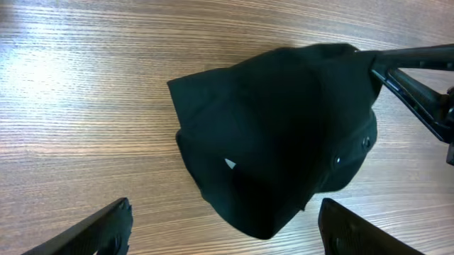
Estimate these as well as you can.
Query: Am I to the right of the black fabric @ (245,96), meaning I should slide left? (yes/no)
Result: No
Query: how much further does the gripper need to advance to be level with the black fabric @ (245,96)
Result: About 0.168 m along the axis.
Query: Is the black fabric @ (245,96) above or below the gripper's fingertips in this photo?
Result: The black fabric @ (245,96) appears above the gripper's fingertips in the photo.
